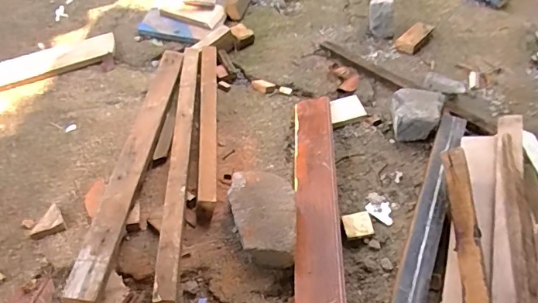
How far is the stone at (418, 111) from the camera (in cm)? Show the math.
Edge pixels: (390, 109), (442, 109)
Real size ≈ 12.7 cm
Size in the image = 442 - 390 = 52 px
Focal length ≈ 430 px
Depth = focal length * real size / size in the image = 430 * 12.7 / 52 = 105.0 cm
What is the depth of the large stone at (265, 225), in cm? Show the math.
Edge pixels: (262, 171), (262, 265)
Real size ≈ 19.1 cm
Size in the image = 265 - 171 = 94 px
Depth = focal length * real size / size in the image = 430 * 19.1 / 94 = 87.4 cm
